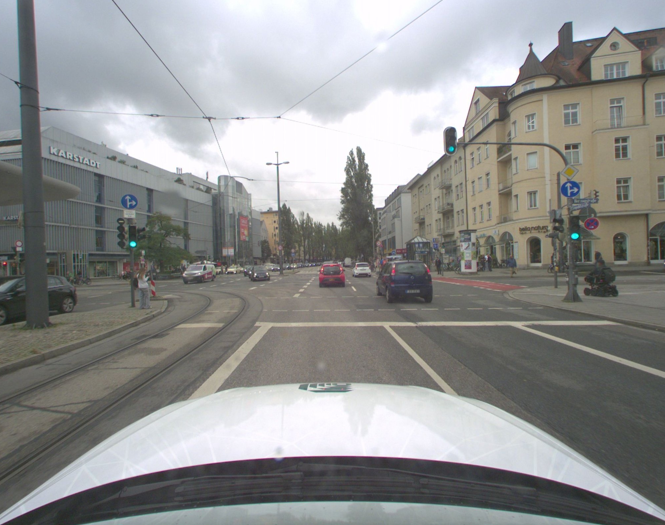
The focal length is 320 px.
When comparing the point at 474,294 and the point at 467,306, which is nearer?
the point at 467,306

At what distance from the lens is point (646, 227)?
100 ft

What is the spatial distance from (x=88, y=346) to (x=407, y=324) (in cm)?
688

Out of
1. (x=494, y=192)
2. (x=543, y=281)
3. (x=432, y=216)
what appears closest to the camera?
(x=543, y=281)

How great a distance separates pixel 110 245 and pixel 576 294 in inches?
2491

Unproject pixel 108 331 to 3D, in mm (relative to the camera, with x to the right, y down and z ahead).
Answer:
(-5009, 1514, 6982)

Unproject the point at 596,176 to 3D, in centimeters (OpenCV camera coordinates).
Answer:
(2475, -794, 3113)

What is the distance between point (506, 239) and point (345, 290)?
1058 inches

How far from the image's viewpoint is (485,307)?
35.8 feet

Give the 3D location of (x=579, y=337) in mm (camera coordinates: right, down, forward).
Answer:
(4926, 1484, 6628)

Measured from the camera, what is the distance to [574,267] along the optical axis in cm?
2837

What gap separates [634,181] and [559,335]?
33.7 m

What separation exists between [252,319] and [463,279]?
20477 millimetres

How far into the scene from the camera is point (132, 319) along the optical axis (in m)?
8.61

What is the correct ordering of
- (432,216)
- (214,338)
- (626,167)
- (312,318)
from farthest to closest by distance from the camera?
(432,216) > (626,167) > (312,318) > (214,338)

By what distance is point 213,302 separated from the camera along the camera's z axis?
13.2m

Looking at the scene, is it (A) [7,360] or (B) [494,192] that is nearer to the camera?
(A) [7,360]

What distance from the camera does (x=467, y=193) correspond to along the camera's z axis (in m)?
46.3

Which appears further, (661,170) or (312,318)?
(661,170)

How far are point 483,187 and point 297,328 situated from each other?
41.9 m

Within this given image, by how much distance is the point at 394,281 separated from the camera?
37.8 ft

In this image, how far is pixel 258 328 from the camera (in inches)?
291

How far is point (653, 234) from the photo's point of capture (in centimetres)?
3198
